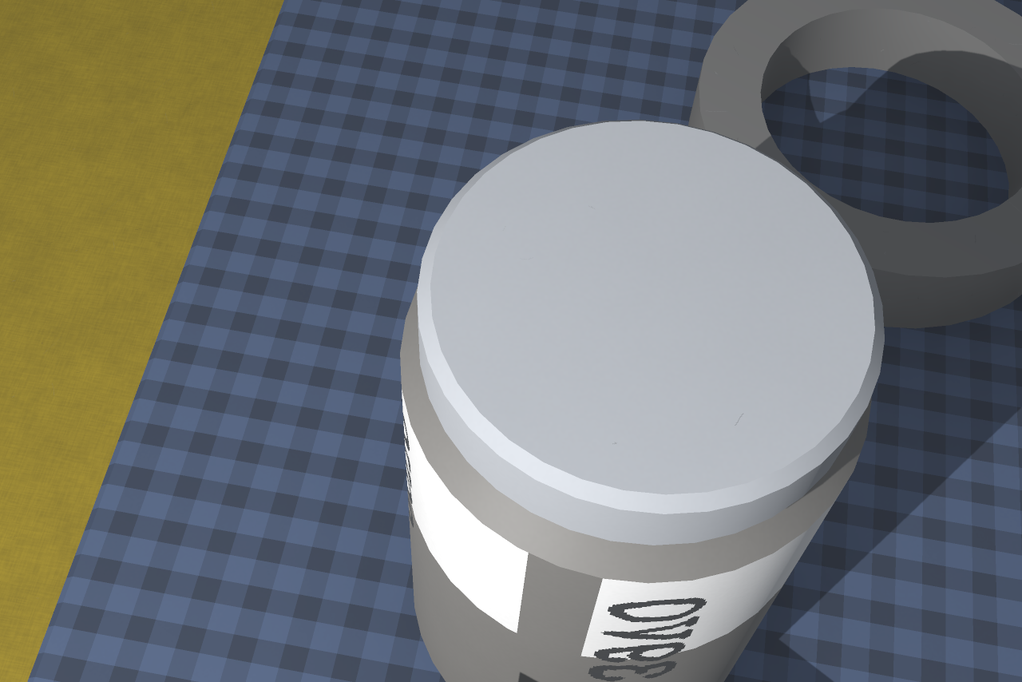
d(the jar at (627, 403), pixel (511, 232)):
1.3 inches
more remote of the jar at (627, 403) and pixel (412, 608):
Pixel (412, 608)
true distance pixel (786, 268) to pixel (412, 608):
5.5 inches
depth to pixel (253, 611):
11.7 inches
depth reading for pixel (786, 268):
7.8 inches
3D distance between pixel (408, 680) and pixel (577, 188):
5.3 inches
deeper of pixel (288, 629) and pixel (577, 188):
Pixel (288, 629)
